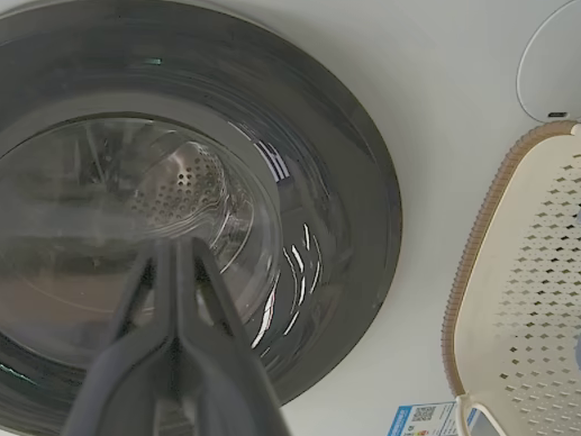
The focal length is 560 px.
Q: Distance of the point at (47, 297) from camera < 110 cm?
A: yep
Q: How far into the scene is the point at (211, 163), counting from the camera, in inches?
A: 19.2 in
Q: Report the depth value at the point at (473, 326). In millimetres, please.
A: 600 mm
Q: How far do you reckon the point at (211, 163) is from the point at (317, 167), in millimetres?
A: 98 mm
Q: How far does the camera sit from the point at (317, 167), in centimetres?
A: 44.5 cm
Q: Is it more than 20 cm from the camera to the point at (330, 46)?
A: yep
